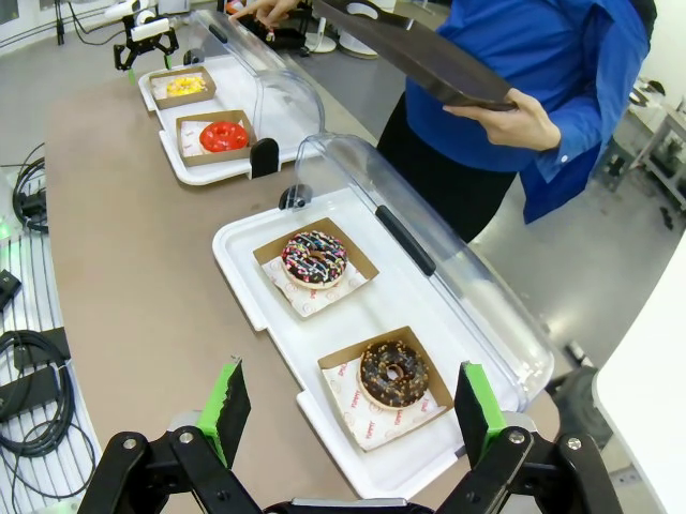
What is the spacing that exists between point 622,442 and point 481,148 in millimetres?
625

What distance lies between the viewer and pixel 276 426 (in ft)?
1.46

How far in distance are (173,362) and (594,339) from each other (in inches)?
84.31

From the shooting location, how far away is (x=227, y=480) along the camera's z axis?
77 millimetres

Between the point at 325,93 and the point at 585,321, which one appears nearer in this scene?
the point at 585,321

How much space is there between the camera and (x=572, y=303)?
1948 millimetres

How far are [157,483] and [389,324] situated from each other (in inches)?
18.89

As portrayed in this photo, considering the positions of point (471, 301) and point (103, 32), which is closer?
point (471, 301)

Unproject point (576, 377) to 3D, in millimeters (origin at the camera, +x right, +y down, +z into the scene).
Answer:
(844, 408, 1199)

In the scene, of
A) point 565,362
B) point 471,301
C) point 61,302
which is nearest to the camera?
point 471,301

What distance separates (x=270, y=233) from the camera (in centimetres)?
59.5

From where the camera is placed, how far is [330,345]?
0.51 m

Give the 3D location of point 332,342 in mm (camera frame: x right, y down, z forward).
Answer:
(-15, 104, 519)

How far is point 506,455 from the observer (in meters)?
0.08

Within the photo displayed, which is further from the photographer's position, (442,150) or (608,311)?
(608,311)

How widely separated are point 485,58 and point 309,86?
31.3 centimetres

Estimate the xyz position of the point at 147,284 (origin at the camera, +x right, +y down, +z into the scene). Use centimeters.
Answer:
(-28.5, 2.8, 51.7)

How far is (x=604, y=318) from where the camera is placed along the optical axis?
76.42 inches

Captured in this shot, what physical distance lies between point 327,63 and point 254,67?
2650mm

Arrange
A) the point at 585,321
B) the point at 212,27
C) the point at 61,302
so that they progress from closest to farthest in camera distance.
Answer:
the point at 61,302
the point at 212,27
the point at 585,321

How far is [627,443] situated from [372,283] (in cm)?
57.1

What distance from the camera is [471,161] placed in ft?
2.33

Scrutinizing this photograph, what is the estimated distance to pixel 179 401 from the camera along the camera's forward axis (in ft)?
1.43
